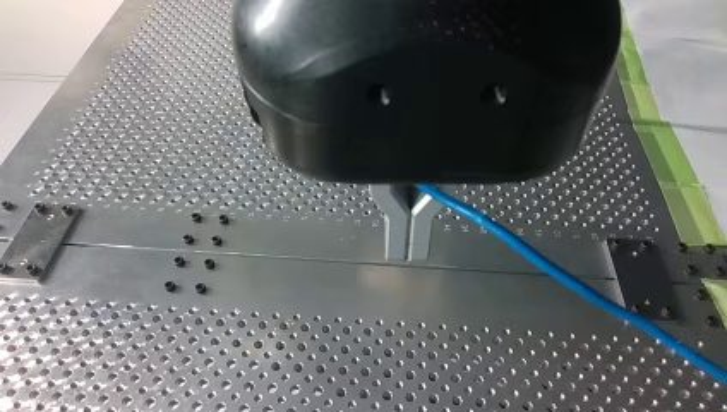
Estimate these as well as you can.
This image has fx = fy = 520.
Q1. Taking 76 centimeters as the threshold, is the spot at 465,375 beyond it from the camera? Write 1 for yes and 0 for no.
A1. 0

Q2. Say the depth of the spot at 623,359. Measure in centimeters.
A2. about 48 centimeters

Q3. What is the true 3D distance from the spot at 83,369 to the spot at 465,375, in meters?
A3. about 0.34 meters

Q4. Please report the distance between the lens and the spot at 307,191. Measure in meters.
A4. about 0.61 meters

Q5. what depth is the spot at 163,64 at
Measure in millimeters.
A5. about 767 millimeters

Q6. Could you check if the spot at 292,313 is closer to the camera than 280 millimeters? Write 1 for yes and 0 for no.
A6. 0

